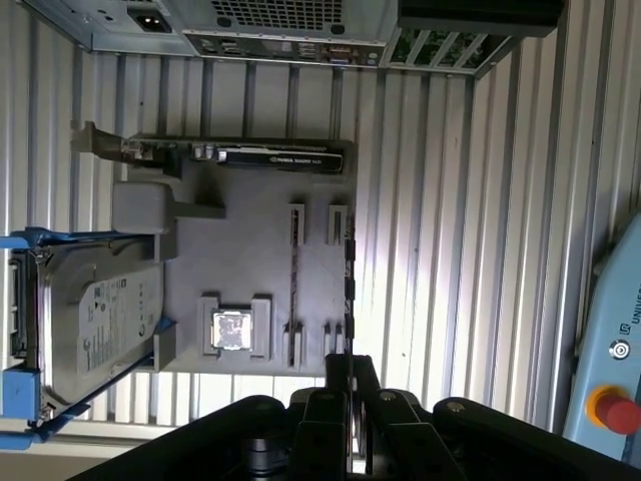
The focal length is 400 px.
Q1. What is the depth value of point (506, 337)?
A1. 37 centimeters

Q2. Point (457, 66) or point (74, 359): which one is farther away from the camera?
A2. Point (457, 66)

Q3. how far is it point (31, 205) to point (481, 153)
A3. 41 centimeters

Q4. I want to know how far point (74, 359) is from point (107, 173).
A4. 18 centimeters

Q5. Tell me the distance from the viewpoint to point (355, 149).
A5. 35 centimeters

Q6. What's the z-distance of point (107, 173) from the camera?
A6. 36 centimeters

